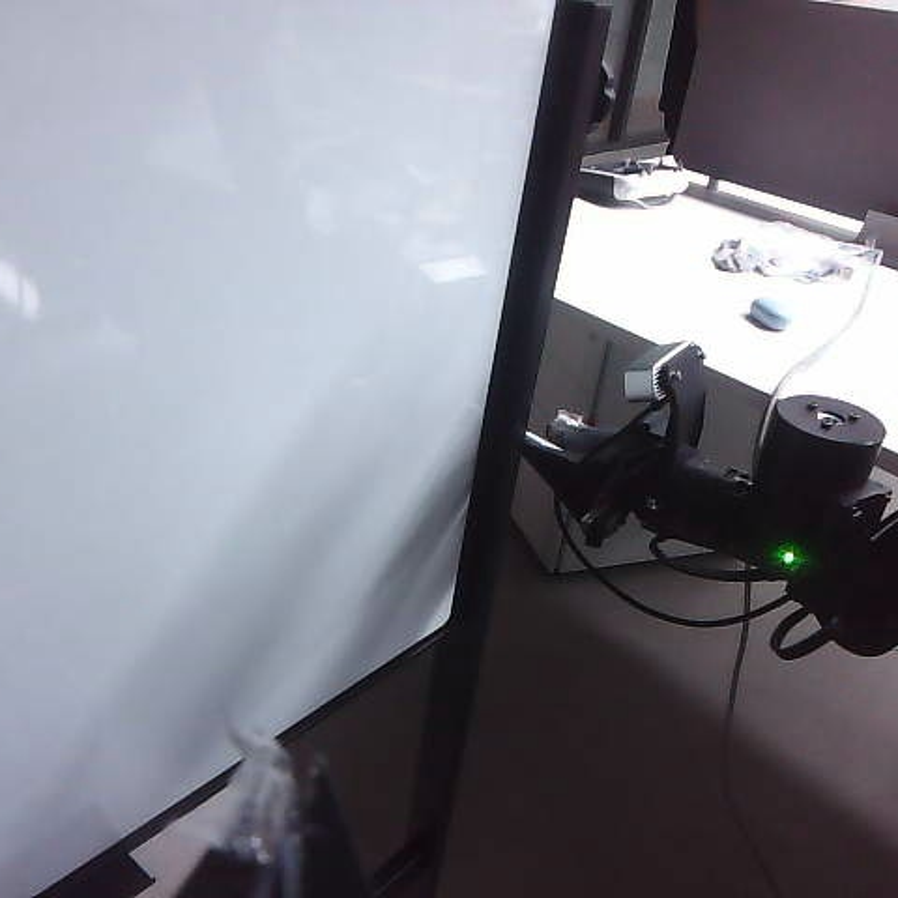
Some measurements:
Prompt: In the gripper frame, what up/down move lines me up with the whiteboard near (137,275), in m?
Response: down by 0.034 metres

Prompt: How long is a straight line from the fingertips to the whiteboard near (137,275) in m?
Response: 0.315 metres

